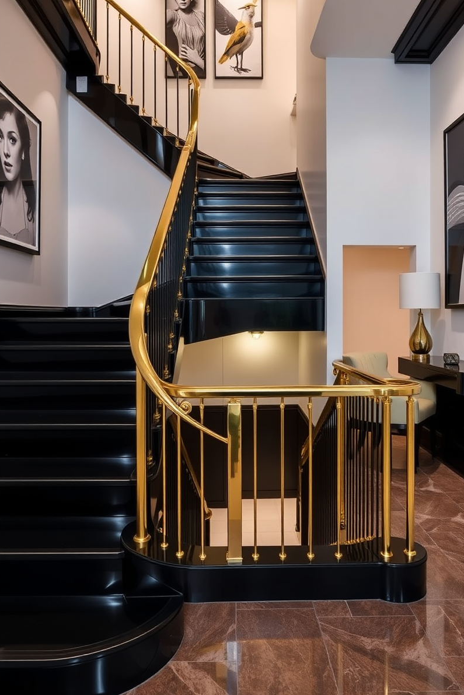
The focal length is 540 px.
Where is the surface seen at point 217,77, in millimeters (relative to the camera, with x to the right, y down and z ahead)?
(-220, -4238, 8296)

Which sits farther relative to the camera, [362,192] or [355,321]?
[355,321]

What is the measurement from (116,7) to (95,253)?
3.09m

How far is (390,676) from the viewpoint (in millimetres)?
2026

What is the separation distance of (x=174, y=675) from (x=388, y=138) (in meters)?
5.04

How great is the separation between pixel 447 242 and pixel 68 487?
12.8 ft

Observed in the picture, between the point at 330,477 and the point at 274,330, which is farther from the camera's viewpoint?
the point at 274,330

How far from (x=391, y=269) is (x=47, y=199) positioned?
493cm

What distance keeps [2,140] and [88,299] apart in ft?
7.34

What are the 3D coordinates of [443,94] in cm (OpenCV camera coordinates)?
(199, -238, 497)

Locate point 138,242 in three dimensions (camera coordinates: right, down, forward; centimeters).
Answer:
(-109, -123, 625)

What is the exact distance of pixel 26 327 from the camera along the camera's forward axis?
13.9 ft

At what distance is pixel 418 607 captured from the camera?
97.6 inches

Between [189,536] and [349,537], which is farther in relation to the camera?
[189,536]

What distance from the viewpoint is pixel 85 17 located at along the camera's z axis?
614cm

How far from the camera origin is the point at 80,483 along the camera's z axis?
2780mm

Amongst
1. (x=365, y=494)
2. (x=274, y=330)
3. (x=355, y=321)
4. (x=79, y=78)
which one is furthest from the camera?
(x=355, y=321)

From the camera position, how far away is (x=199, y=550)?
262 cm

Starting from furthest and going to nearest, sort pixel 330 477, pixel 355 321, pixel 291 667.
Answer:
pixel 355 321, pixel 330 477, pixel 291 667

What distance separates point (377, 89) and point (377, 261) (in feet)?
9.67

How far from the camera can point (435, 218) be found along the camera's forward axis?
5.24 metres

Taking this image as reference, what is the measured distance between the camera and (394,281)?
793 cm

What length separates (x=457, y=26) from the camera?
15.1ft
